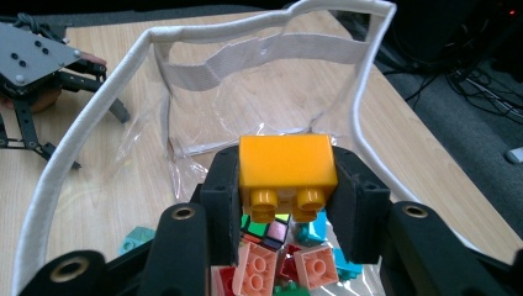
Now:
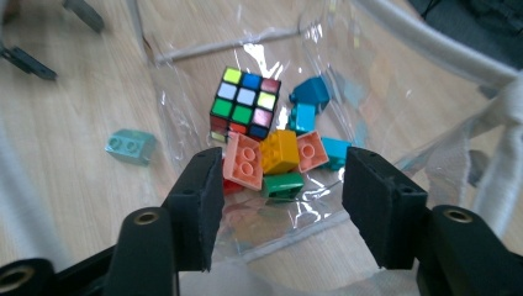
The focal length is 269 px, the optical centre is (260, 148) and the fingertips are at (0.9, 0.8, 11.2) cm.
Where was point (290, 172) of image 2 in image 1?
[299, 288]
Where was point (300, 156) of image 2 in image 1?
[310, 272]
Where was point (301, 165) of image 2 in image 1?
[310, 283]
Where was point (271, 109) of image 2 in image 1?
[286, 221]
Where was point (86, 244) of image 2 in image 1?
out of view
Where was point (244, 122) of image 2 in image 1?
[259, 235]
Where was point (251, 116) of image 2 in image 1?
[265, 230]
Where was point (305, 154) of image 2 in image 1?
[315, 271]
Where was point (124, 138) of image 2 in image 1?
[138, 241]
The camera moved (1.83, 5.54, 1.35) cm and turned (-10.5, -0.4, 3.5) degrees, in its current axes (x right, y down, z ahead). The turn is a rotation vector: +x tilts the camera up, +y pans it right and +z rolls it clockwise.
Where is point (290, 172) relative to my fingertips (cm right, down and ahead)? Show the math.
Same point in image 1: (299, 288)
Lens distortion: small
Without the rotation = (299, 288) rotated by (10.5, 0.4, -3.5) degrees = (304, 228)
Parallax in y = 228 − 172 = 56 px
Pixels from centre = 228 − 148 = 80 px
Depth = (focal length × move down − pixels from centre × move ahead) ÷ parallax = (269 × 5.54 − 80 × 1.35) ÷ 56 = (1490.26 − 108) ÷ 56 = 1382.26 ÷ 56 = 24.7 cm
Right of the camera = (x − centre x) × depth ÷ focal length = (290 − 260) × 24.7 ÷ 269 = 2.8 cm
Down from the camera = (y − centre y) × depth ÷ focal length = (172 − 148) × 24.7 ÷ 269 = 2.2 cm
Offset = (right, down, depth) − fingertips = (2.8, 2.2, 24.7) − (0.9, 0.8, 11.2) = (1.9, 1.4, 13.5) cm
Between the fingers? no
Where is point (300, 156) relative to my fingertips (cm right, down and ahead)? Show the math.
Same point in image 1: (310, 272)
Lens distortion: small
Without the rotation = (310, 272) rotated by (10.5, 0.4, -3.5) degrees = (314, 213)
Parallax in y = 213 − 156 = 57 px
Pixels from centre = 213 − 148 = 65 px
Depth = (focal length × move down − pixels from centre × move ahead) ÷ parallax = (269 × 5.54 − 65 × 1.35) ÷ 57 = (1490.26 − 87.75) ÷ 57 = 1402.51 ÷ 57 = 24.6 cm
Right of the camera = (x − centre x) × depth ÷ focal length = (300 − 260) × 24.6 ÷ 269 = 3.7 cm
Down from the camera = (y − centre y) × depth ÷ focal length = (156 − 148) × 24.6 ÷ 269 = 0.7 cm
Offset = (right, down, depth) − fingertips = (3.7, 0.7, 24.6) − (0.9, 0.8, 11.2) = (2.8, -0.1, 13.4) cm
Between the fingers? no
